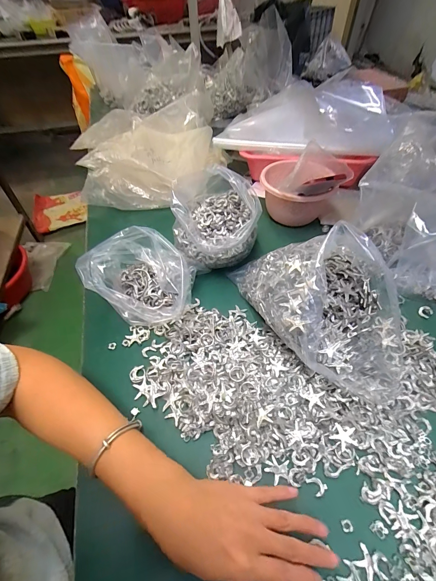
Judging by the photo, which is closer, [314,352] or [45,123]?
[314,352]

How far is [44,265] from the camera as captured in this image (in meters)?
1.456

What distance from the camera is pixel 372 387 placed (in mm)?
362

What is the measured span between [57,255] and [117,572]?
1.572 m

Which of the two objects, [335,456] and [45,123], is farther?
[45,123]

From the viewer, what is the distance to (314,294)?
35.7cm

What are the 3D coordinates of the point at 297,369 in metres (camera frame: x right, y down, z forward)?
(0.103, 0.103, 0.381)

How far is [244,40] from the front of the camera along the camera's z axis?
764 millimetres

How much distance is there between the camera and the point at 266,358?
0.394 metres

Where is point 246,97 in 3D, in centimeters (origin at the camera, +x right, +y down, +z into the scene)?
(8.8, -59.3, 89.8)

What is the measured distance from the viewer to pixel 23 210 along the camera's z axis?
1.788 m

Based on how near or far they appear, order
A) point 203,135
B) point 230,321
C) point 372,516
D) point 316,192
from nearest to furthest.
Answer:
point 372,516, point 230,321, point 316,192, point 203,135

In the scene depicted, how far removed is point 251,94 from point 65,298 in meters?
1.123

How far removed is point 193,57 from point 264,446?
973 millimetres

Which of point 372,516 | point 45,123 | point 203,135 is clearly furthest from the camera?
point 45,123

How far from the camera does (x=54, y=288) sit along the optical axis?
1.417m

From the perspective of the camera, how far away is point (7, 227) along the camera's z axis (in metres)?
1.428

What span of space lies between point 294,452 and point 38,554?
0.311m

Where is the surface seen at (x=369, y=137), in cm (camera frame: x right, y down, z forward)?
(34.9, -35.3, 67.7)

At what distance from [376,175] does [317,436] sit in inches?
15.45

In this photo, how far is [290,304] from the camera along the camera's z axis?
35.8 cm

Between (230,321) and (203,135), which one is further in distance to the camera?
(203,135)

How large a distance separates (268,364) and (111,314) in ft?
0.803
